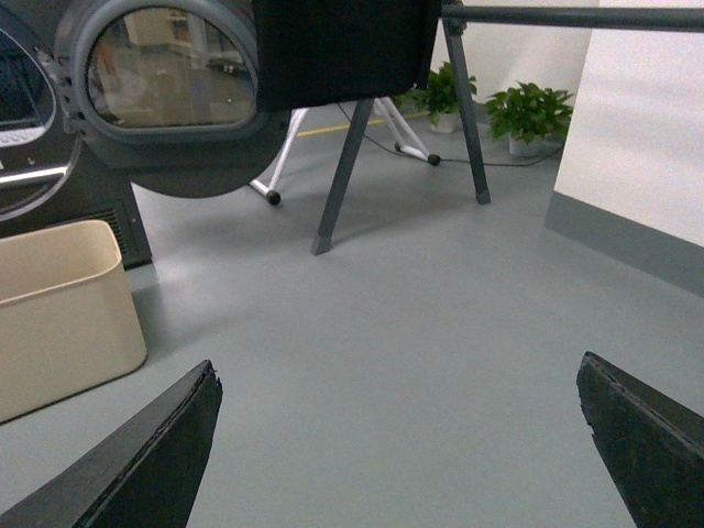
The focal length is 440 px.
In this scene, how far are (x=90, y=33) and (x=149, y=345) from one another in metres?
0.628

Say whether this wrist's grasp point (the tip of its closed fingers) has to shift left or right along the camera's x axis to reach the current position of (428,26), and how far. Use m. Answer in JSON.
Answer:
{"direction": "right", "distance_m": 0.190}

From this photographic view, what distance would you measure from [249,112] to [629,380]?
3.390ft

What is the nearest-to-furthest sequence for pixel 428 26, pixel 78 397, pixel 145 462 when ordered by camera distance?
pixel 145 462
pixel 78 397
pixel 428 26

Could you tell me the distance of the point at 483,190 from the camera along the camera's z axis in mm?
1547

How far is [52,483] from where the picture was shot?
0.063m

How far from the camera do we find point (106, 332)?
79.0 cm

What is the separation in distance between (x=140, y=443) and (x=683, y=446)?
8.9cm

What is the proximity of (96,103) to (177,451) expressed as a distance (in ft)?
3.386

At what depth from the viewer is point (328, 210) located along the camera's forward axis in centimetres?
121.3

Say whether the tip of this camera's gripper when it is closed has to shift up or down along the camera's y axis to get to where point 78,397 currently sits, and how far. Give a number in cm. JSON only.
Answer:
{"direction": "down", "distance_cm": 21.2}

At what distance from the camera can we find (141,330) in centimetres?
85.9

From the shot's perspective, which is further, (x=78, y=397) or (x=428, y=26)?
(x=428, y=26)

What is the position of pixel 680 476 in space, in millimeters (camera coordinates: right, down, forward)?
(54, 34, 72)

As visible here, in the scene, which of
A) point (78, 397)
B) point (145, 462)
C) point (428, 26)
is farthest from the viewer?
point (428, 26)

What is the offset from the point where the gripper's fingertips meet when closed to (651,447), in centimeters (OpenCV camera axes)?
(4.6, 0.9, -2.3)

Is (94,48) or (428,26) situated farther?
(428,26)

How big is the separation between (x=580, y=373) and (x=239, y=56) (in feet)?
3.384

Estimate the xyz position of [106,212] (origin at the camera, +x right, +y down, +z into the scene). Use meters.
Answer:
(-0.580, -0.133, 1.025)

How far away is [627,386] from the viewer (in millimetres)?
85

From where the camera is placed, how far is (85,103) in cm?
88.3

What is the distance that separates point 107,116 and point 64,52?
13.0 centimetres

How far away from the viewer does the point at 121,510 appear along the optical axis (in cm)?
6.5

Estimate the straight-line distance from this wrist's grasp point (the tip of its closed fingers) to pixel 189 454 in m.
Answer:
0.045

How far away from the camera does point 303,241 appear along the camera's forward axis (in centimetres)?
129.8

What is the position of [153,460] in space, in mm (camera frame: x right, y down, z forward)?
(-33, 32, 72)
